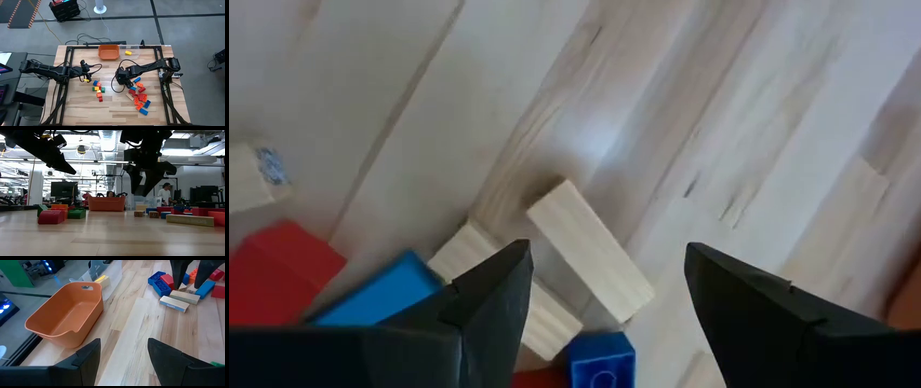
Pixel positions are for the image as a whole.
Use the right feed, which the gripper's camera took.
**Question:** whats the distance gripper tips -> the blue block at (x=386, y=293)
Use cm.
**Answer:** About 9.9 cm.

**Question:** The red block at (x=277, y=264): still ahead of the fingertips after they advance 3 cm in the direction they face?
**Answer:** No.

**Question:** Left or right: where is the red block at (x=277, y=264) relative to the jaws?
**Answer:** Left.

